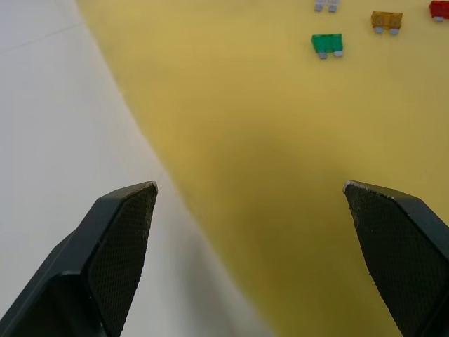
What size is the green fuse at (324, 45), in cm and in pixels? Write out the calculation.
True span ≈ 1.9 cm
Opposite edges: (313, 46), (342, 45)
Span in pixels = √((342 - 313)² + (46 - 45)²) = 29 px
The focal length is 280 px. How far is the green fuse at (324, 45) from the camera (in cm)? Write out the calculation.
Depth = focal length × true span / span in pixels = 280 × 1.9 / 29 = 18.3 cm
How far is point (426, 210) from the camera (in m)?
0.068
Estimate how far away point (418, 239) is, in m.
0.062
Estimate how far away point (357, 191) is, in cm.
9.3
